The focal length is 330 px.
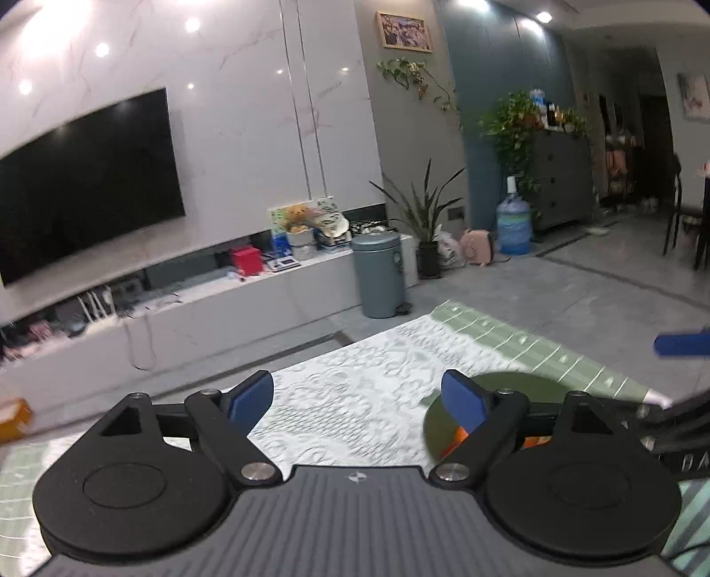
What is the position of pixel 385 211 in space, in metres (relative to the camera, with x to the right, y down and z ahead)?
(0.183, -0.556, 2.105)

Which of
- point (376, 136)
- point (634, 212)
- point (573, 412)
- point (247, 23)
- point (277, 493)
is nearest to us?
point (277, 493)

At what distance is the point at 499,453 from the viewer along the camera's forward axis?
6.8 cm

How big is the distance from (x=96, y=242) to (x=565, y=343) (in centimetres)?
226.2

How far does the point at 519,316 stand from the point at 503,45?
8.497 ft

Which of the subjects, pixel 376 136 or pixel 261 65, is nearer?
pixel 261 65

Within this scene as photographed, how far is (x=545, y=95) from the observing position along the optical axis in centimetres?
255.2

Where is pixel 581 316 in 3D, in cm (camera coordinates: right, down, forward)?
(109.0, 9.4, 134.6)

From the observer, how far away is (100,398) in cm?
127.4

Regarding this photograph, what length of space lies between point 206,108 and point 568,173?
2.966 metres

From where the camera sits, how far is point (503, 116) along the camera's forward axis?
2209 millimetres

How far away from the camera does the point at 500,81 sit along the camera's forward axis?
2.248 meters

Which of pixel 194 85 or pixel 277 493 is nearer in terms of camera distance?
pixel 277 493

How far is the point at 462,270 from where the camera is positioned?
7.137 ft

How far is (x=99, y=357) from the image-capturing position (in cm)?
127.0

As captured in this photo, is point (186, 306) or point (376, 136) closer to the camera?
point (186, 306)

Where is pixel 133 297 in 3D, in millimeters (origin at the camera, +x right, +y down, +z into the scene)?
(-1219, -2, 1506)

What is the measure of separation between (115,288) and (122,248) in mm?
217

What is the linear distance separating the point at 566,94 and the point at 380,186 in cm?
291.8

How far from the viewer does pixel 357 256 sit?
1.640 m

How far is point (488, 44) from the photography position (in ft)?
6.910

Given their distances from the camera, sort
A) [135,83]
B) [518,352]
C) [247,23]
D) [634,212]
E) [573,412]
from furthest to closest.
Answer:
[634,212] → [247,23] → [135,83] → [518,352] → [573,412]
